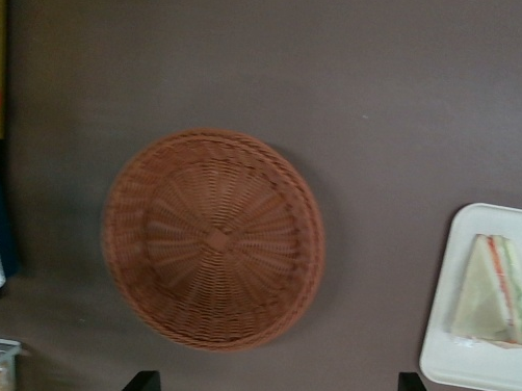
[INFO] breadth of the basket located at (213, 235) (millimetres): 289
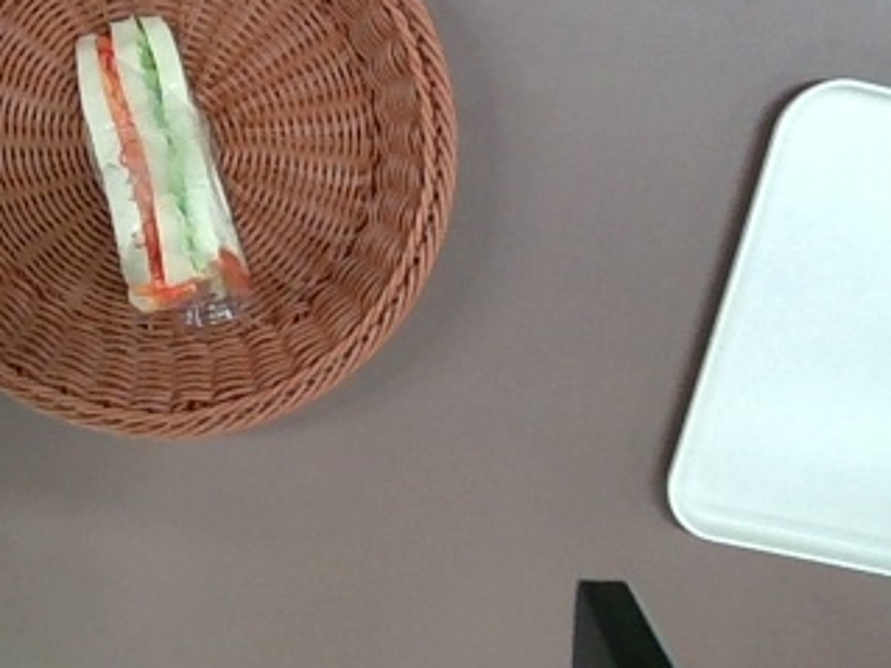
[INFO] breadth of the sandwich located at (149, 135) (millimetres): 50
